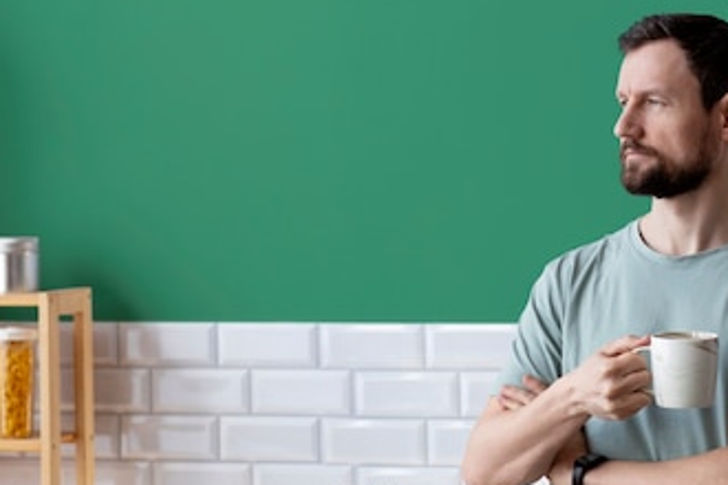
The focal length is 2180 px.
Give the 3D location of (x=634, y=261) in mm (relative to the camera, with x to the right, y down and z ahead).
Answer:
(432, 30, 3468)

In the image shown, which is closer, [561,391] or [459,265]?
[561,391]

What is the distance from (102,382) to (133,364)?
0.08 meters

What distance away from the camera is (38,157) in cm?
470

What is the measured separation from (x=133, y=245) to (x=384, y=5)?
2.44 ft

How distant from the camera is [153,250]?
4640 mm

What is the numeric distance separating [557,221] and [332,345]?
0.54m

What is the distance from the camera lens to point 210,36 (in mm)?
4606

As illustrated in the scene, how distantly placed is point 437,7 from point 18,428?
1.21 metres

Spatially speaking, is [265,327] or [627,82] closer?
[627,82]

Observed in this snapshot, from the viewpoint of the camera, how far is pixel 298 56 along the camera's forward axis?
4557mm

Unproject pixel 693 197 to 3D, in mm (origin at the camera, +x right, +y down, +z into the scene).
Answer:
(519, -71, 3417)

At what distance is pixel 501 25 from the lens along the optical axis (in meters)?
4.45

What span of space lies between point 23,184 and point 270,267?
1.90ft

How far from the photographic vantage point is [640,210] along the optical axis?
4.38 metres

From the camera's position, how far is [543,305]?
11.6 ft

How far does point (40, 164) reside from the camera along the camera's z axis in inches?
185

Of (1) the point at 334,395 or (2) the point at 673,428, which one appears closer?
(2) the point at 673,428

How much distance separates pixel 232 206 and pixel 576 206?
2.40 ft

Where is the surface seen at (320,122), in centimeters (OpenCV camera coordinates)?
(-9, -25, 455)

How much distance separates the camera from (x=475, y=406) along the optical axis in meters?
4.45
